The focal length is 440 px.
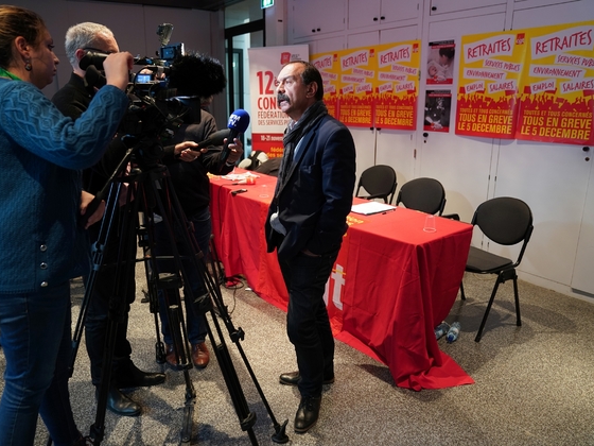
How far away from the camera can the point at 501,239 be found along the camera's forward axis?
9.97 ft

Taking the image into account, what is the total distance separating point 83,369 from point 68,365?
104 cm

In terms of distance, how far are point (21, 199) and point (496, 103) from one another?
144 inches

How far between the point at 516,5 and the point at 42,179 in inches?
146

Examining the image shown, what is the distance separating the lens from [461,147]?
4.04 m

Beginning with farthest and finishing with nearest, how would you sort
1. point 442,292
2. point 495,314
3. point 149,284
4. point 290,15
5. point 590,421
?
point 290,15 → point 495,314 → point 442,292 → point 590,421 → point 149,284

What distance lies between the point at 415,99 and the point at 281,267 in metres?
3.01

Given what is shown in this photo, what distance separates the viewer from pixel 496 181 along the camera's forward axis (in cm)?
382

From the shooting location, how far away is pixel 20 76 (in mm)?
1123

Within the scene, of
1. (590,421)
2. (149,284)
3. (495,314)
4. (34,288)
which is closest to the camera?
(34,288)

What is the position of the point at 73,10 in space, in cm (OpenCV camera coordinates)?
(-284, -271, 550)

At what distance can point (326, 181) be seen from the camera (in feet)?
5.64

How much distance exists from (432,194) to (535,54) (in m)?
1.29

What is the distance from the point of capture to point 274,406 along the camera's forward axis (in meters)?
2.08

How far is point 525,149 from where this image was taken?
360 cm

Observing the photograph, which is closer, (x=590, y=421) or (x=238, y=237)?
(x=590, y=421)

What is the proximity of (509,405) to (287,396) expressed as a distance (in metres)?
1.06

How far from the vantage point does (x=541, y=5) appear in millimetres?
3340

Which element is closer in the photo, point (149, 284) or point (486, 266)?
point (149, 284)

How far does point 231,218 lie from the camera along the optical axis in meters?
3.46

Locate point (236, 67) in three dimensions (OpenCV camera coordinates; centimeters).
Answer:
(-98, -249, 700)

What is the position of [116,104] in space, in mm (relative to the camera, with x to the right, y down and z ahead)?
(-444, -290, 1064)

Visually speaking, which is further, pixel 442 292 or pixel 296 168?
pixel 442 292
